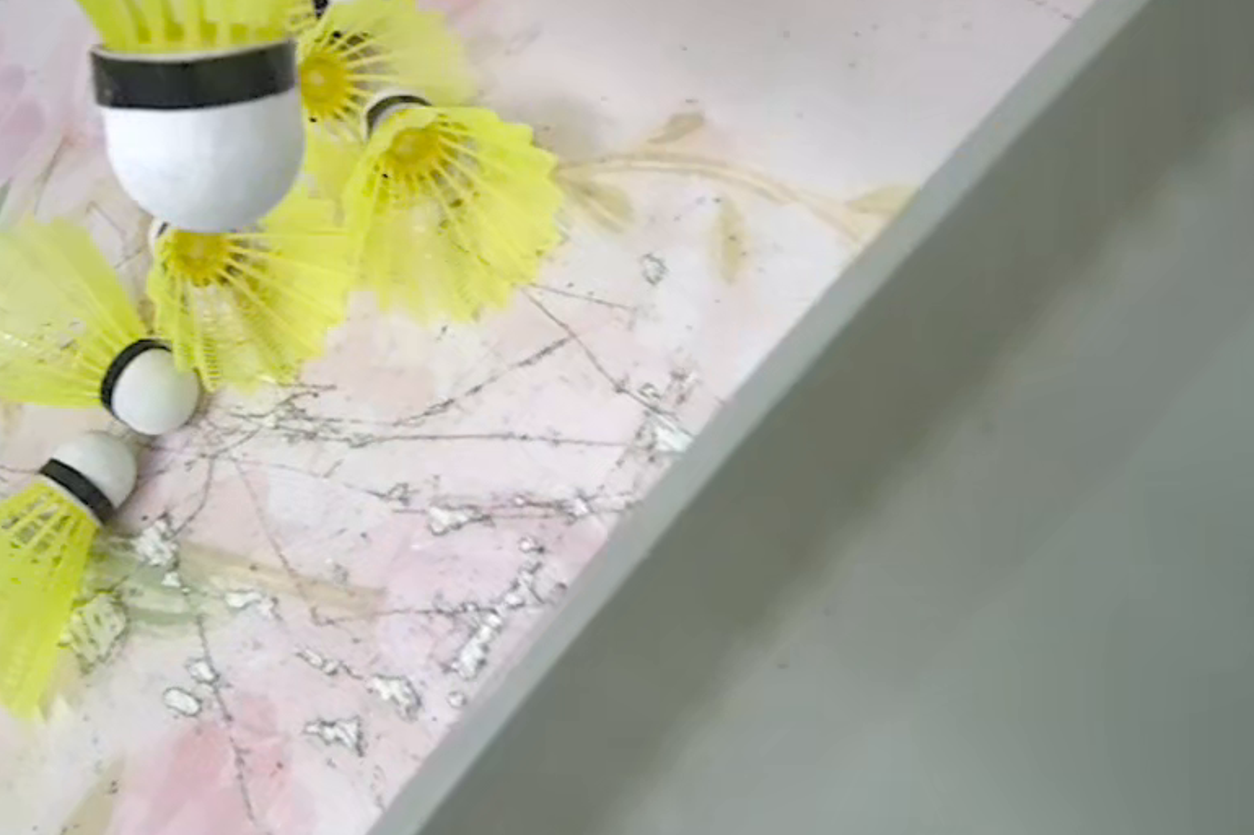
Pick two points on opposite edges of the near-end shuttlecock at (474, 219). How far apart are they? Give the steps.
Actual span ≈ 7.0 cm
Endpoints: (345, 187), (557, 240)
Span in the image = √((557 − 345)² + (240 − 187)²) = 219 px
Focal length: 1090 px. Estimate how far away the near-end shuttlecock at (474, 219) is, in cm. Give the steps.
Distance from the camera = focal length × actual span ÷ span in the image = 1090 × 7.0 ÷ 219 = 34.8 cm
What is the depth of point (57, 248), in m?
0.36
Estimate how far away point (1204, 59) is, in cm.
23.4
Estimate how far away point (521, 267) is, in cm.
33.3
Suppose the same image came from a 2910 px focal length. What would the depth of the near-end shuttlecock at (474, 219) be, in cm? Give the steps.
Distance from the camera = focal length × actual span ÷ span in the image = 2910 × 7.0 ÷ 219 = 93.0 cm
